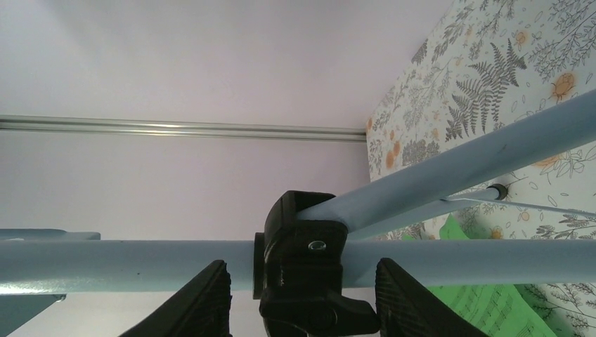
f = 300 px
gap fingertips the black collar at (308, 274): 0.4 cm
